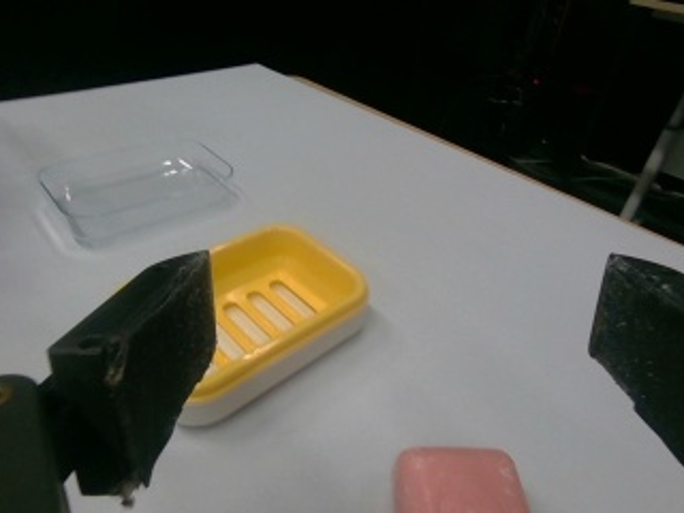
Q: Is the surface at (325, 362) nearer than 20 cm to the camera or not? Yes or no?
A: No.
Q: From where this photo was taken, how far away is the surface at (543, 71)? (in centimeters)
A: 180.8 cm.
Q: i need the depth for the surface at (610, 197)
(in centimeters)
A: 176.0 cm.
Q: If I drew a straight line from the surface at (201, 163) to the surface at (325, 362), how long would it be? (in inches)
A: 10.5 in.
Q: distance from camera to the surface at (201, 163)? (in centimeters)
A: 45.3 cm.
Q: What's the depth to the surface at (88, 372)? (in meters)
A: 0.059 m.
